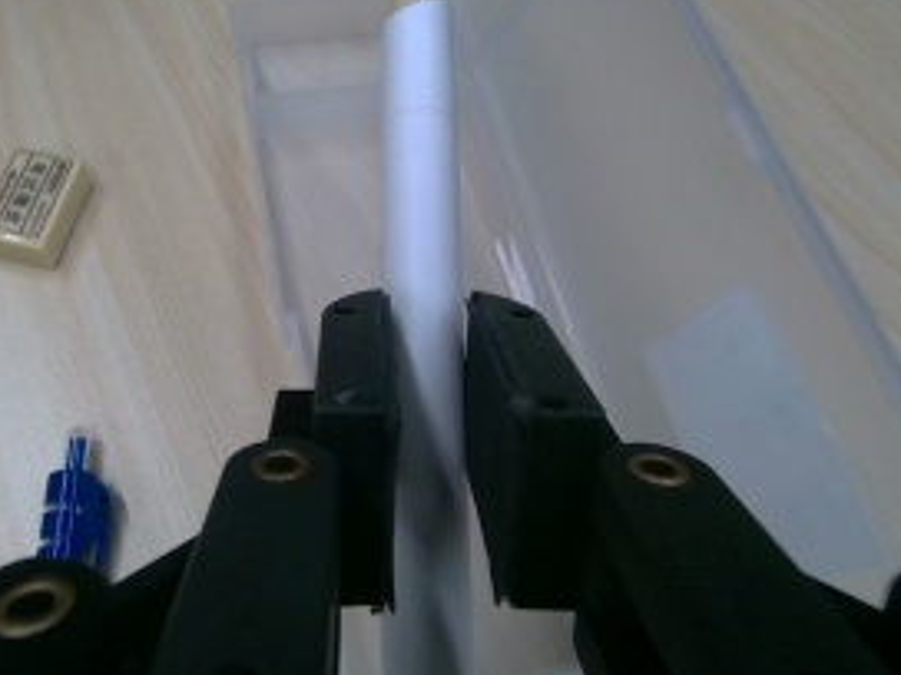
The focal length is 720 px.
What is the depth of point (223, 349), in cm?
20.0
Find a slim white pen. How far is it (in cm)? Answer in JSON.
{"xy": [428, 620], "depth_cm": 8.5}
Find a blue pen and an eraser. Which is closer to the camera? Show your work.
Blue pen: at (74, 534), depth ≈ 16.6 cm
Eraser: at (24, 223), depth ≈ 19.9 cm
Compare the depths: 16.6 < 19.9
Closer to the camera: blue pen
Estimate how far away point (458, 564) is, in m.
0.09
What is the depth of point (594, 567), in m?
0.07
